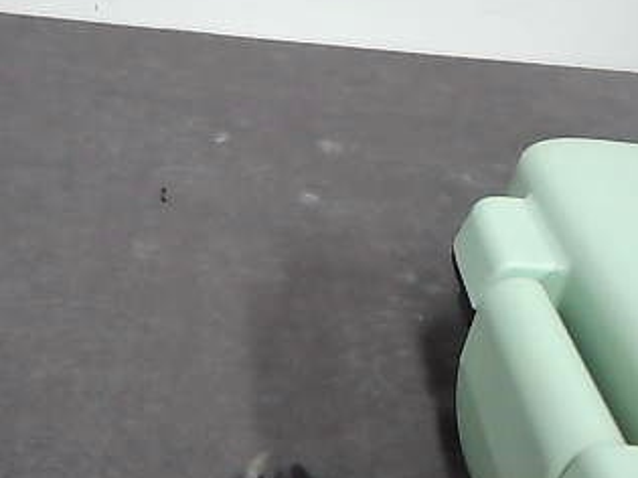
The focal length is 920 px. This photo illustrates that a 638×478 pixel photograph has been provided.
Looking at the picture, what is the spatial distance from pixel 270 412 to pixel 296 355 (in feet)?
0.120

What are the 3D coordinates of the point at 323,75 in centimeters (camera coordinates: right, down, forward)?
(0.3, -11.3, 64.6)

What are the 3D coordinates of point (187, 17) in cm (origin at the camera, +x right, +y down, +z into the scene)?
(-9.8, -16.5, 69.0)

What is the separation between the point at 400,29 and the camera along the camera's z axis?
0.711 meters

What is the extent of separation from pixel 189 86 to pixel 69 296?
255mm

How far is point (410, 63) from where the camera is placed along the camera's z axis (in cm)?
69.4

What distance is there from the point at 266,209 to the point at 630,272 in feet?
0.740

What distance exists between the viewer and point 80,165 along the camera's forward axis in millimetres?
473

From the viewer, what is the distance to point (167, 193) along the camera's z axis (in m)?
0.459

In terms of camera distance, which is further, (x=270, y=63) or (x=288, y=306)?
(x=270, y=63)

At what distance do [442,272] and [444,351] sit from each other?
6.4 centimetres

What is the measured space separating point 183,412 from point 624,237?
156 mm

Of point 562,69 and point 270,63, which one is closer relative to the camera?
point 270,63

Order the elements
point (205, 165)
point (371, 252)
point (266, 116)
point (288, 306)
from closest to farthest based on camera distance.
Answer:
point (288, 306)
point (371, 252)
point (205, 165)
point (266, 116)

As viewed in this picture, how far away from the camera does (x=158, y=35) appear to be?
67.8 cm

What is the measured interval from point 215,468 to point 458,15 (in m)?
0.500

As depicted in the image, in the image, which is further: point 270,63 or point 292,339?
point 270,63

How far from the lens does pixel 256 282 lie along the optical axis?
39.8cm

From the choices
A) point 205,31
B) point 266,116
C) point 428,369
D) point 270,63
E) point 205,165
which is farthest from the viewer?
point 205,31

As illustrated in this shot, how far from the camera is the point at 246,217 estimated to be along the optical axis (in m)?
0.447

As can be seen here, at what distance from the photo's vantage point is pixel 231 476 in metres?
0.293

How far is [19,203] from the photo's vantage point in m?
0.427

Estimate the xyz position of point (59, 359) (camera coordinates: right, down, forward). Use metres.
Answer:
(-0.095, 0.044, 0.332)
